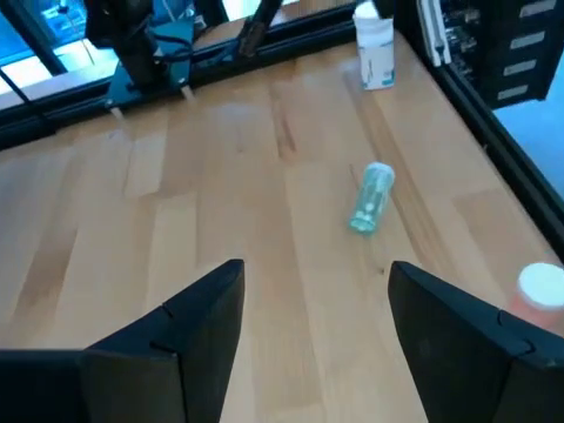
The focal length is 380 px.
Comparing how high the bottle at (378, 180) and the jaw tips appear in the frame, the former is higher.
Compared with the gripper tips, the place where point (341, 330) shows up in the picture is lower.
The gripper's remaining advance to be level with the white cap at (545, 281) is 0.087 m.
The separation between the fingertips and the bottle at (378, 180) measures 0.238 m.
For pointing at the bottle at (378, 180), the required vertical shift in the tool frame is down.
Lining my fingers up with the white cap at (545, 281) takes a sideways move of 0.134 m to the right.
